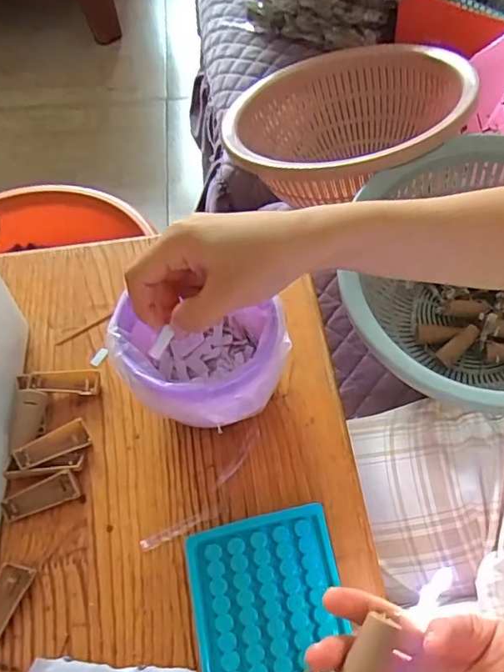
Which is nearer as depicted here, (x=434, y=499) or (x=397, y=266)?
(x=397, y=266)

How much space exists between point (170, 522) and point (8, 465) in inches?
4.77

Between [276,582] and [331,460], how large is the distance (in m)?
0.099

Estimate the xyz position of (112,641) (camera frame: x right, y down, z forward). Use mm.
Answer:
(-87, 201, 356)

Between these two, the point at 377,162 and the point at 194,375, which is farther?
the point at 377,162

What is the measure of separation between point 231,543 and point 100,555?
93 mm

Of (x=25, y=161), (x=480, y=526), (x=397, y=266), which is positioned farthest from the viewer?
(x=25, y=161)

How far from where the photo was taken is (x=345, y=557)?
36.5 cm

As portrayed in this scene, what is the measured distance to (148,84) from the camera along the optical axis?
1.493 metres

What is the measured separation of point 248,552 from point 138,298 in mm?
181

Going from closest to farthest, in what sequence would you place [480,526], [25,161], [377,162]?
[480,526] → [377,162] → [25,161]

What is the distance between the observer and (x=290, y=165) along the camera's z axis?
0.547m

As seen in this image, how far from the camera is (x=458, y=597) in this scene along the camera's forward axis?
1.323ft

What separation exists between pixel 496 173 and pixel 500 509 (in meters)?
0.340

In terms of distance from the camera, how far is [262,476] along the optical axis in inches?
16.00

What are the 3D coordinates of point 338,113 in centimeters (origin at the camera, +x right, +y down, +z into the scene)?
(12.5, -29.0, 73.2)

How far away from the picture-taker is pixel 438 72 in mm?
639

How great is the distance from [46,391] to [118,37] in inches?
56.38

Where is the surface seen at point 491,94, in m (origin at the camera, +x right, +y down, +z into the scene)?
(0.286, -0.281, 0.612)

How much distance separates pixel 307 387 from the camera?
439 mm

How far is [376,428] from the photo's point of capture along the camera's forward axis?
466 mm

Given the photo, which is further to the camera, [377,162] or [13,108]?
[13,108]

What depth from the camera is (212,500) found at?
39.9cm
